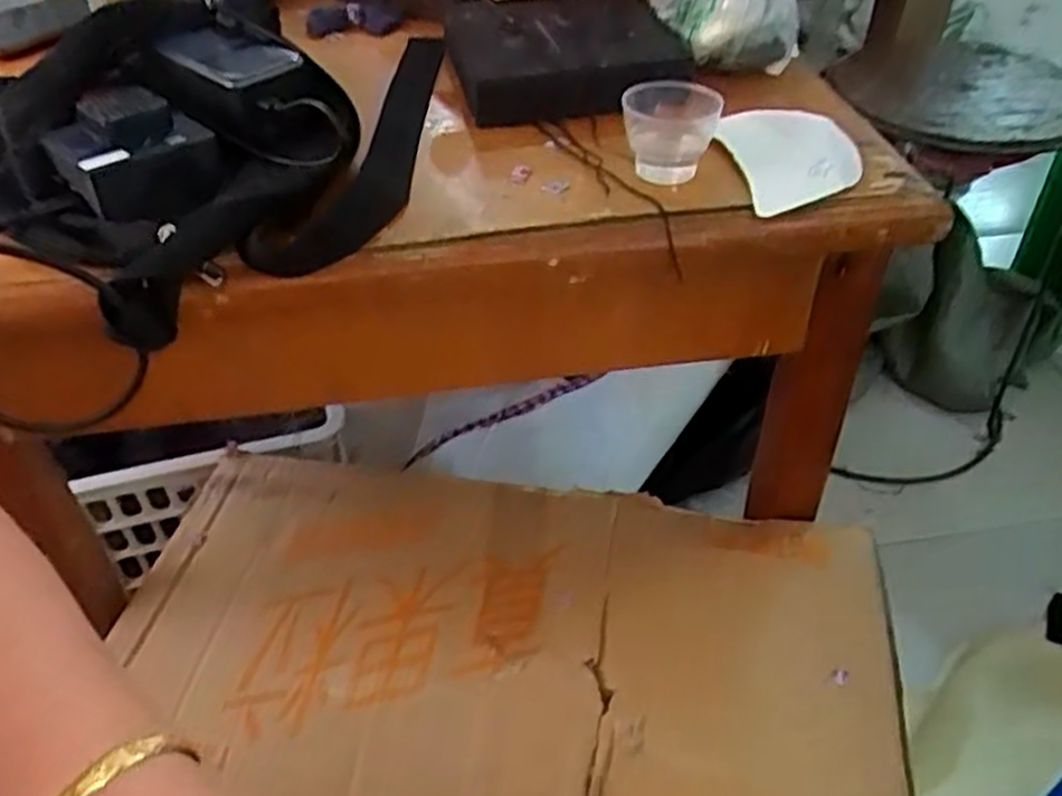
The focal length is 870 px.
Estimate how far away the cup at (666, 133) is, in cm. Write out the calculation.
Endpoints: (672, 80), (672, 186)
Real size ≈ 6.2 cm
Apparent size = 186 - 80 = 106 px
Distance from the camera = focal length · real size / apparent size = 870 · 6.2 / 106 = 50.9 cm
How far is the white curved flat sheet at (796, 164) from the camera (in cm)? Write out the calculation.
Endpoints: (713, 138), (850, 138)
Real size ≈ 8.3 cm
Apparent size = 850 - 713 = 137 px
Distance from the camera = focal length · real size / apparent size = 870 · 8.3 / 137 = 52.7 cm
